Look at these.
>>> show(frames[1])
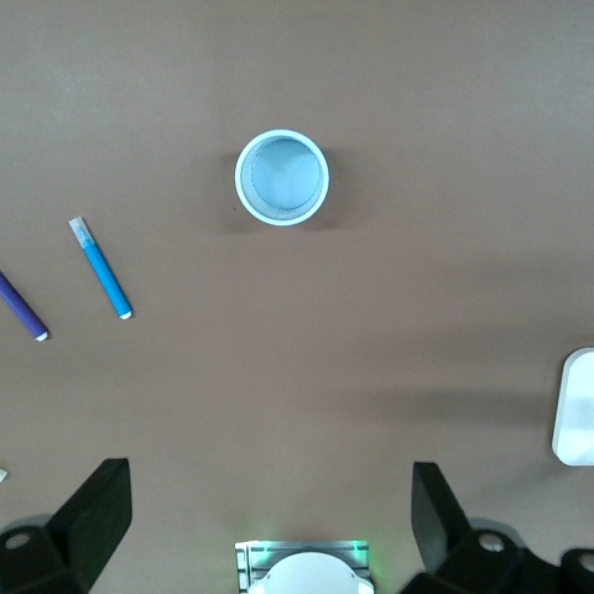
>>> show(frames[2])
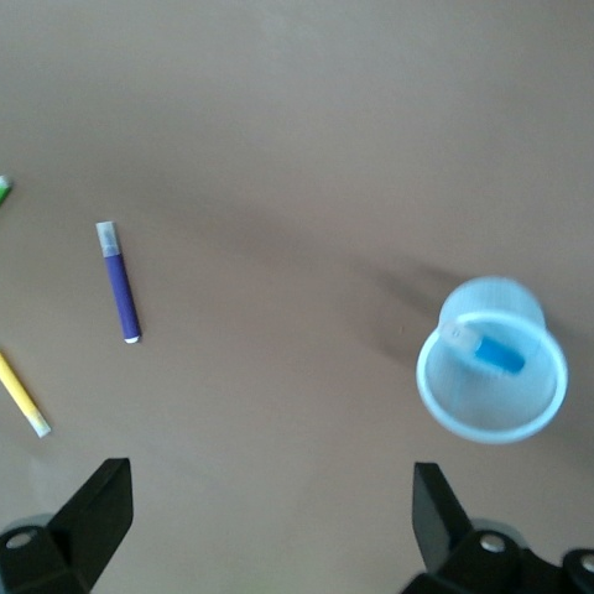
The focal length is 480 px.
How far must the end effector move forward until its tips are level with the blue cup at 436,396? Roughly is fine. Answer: About 16 cm, forward only.
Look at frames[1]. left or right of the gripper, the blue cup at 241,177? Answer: Looks like left.
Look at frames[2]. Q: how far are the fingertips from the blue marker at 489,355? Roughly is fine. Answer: Looks like 21 cm.
